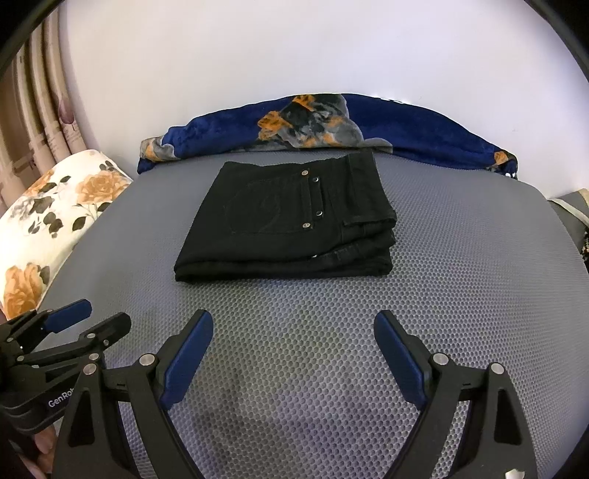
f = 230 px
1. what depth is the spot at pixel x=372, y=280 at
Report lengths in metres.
0.24 m
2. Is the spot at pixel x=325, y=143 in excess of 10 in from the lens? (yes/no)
yes
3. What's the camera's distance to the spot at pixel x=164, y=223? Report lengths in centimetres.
36 cm
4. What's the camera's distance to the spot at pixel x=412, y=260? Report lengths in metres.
0.25 m
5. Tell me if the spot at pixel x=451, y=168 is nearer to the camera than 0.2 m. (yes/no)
no
